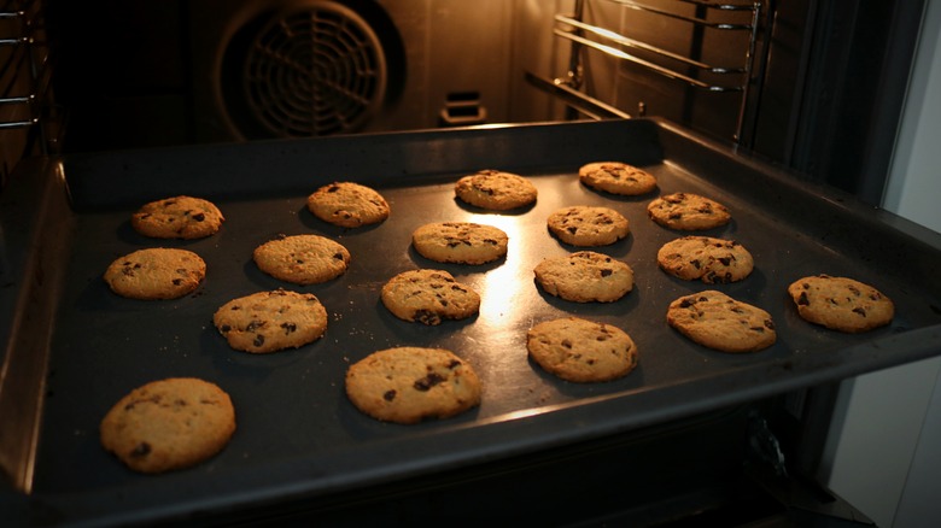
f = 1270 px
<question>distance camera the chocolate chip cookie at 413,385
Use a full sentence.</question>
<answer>Relative to the camera, the chocolate chip cookie at 413,385 sits at a depth of 0.601 m.</answer>
